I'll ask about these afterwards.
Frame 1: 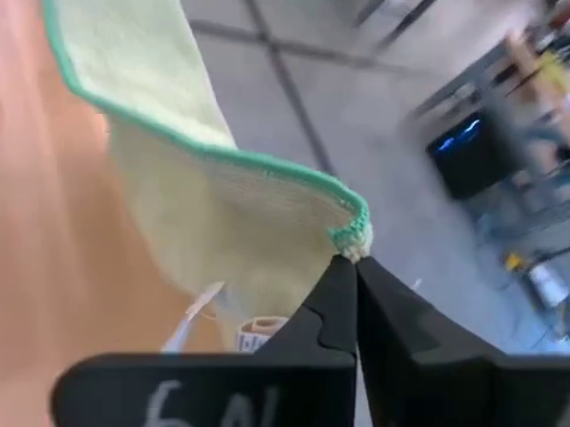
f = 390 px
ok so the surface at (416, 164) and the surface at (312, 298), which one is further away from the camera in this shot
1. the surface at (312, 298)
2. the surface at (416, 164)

2

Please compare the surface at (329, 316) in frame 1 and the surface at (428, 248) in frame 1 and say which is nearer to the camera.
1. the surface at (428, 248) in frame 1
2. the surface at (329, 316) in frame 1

2

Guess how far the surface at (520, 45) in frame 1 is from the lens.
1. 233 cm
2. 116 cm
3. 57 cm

1

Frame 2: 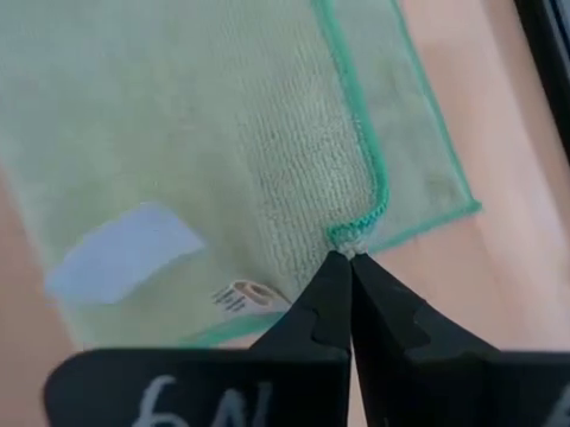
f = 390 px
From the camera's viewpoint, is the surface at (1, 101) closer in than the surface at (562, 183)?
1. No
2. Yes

2

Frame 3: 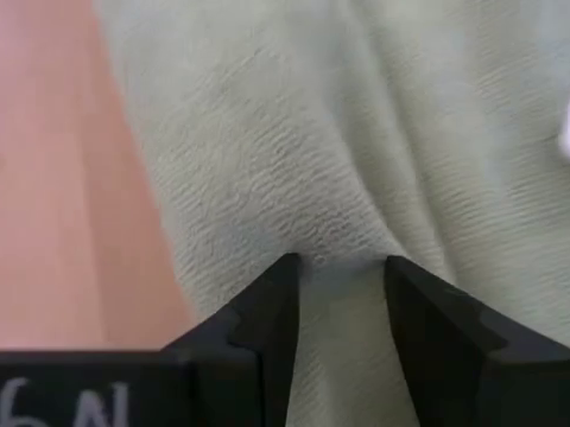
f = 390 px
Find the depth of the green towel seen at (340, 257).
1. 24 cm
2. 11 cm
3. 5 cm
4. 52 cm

2

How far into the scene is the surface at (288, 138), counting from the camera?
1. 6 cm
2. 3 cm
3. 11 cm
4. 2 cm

3

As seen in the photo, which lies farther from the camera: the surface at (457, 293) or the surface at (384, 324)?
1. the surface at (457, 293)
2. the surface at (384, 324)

2

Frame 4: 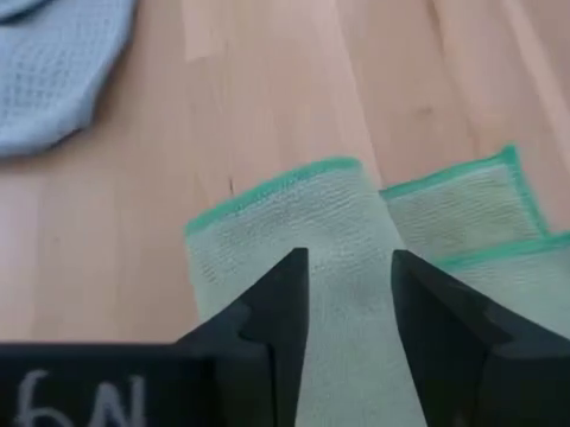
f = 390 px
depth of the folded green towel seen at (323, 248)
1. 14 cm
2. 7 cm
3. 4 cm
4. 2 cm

1

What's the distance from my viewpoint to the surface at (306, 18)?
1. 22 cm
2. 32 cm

1

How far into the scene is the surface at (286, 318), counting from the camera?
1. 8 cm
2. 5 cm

1

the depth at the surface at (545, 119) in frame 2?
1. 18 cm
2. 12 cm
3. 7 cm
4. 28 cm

4

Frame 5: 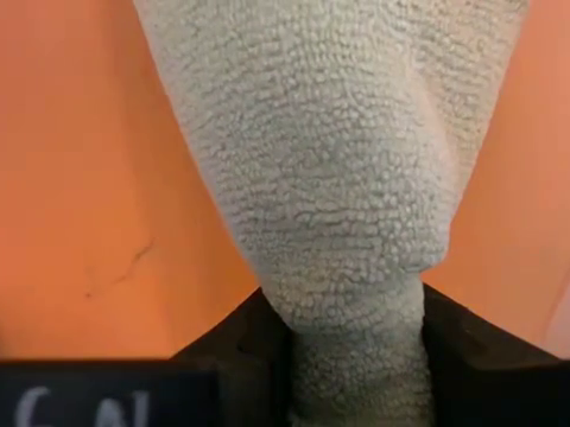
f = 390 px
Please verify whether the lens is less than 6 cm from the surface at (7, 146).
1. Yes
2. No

2

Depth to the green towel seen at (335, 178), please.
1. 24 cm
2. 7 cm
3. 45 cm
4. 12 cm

2

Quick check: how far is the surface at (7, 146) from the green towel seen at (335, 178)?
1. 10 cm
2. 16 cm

1

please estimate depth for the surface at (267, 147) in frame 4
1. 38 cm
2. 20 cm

2

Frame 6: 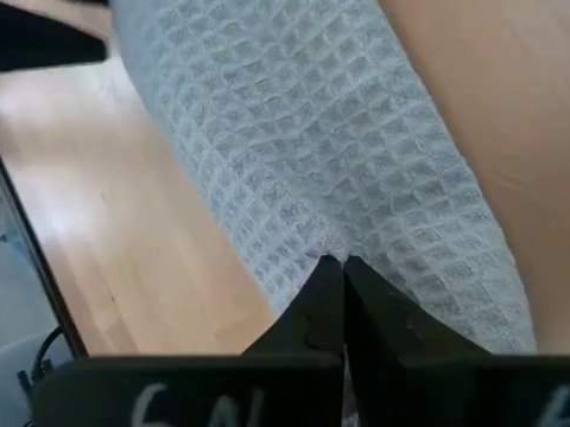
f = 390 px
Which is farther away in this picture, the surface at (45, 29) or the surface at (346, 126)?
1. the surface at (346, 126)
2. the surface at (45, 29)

2

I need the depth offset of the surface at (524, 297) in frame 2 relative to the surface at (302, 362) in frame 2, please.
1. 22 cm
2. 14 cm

1

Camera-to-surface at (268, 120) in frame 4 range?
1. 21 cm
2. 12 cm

1

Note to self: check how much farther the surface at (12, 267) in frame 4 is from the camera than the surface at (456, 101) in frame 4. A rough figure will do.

3 cm

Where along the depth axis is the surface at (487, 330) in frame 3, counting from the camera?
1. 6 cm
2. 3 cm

1

